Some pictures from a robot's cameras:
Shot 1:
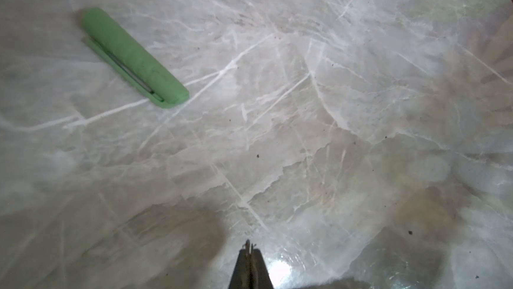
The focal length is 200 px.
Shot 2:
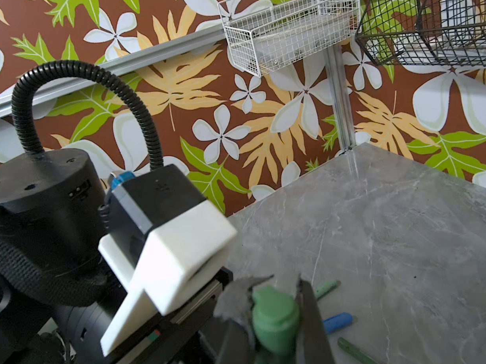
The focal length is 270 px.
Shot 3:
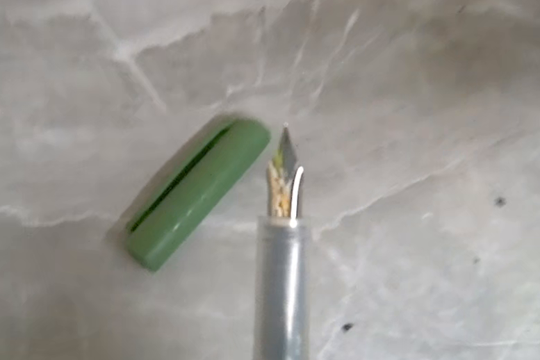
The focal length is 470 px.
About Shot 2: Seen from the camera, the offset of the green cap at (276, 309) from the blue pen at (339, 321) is 10.2 centimetres left, 19.0 centimetres up and 31.0 centimetres back.
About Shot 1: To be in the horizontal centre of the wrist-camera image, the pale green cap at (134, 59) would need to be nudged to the right.
